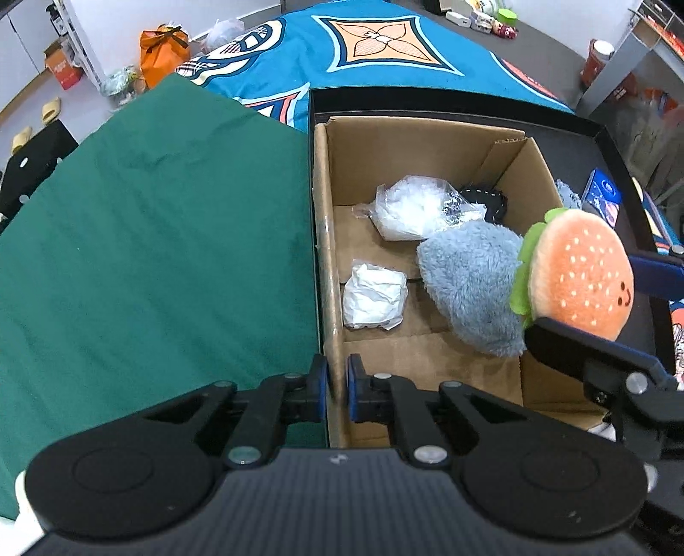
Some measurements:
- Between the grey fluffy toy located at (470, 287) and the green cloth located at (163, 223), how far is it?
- 259mm.
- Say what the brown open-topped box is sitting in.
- a black tray
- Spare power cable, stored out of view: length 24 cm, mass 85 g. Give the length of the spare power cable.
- The spare power cable is 24 cm long.
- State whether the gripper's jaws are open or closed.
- The jaws are nearly closed, with the edge of the cardboard box between them.
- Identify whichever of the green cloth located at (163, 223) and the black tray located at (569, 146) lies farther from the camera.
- The black tray.
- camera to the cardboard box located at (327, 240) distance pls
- 144mm.
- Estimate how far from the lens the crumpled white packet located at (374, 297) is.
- 200mm.
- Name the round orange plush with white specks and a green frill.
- a toy burger
